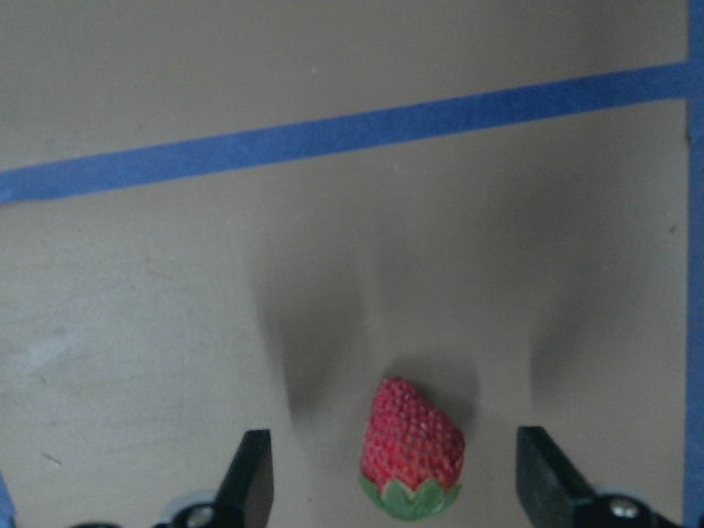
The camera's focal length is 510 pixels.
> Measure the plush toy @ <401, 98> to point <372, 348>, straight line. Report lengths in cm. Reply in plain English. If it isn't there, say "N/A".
N/A
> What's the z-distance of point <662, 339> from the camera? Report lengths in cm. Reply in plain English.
About 17.4 cm from the camera.
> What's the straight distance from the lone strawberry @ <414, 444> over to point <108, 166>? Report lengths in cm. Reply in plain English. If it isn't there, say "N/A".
Approximately 11.7 cm.
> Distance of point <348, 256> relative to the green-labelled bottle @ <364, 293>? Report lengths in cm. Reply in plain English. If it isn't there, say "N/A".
N/A
